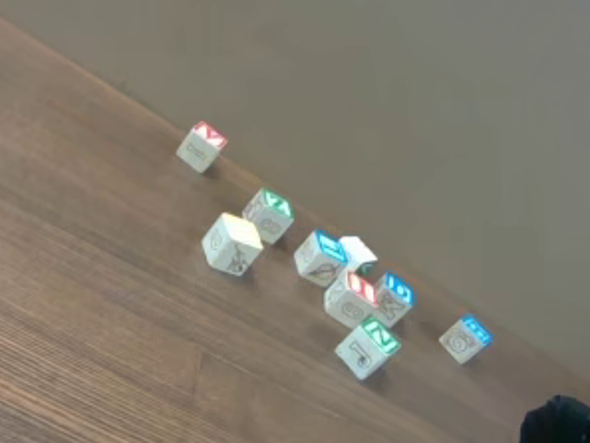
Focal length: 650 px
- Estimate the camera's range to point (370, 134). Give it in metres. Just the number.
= 0.631
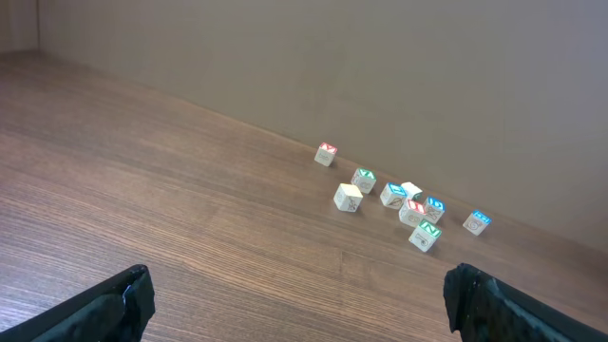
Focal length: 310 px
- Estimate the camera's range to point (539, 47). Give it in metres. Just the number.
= 0.516
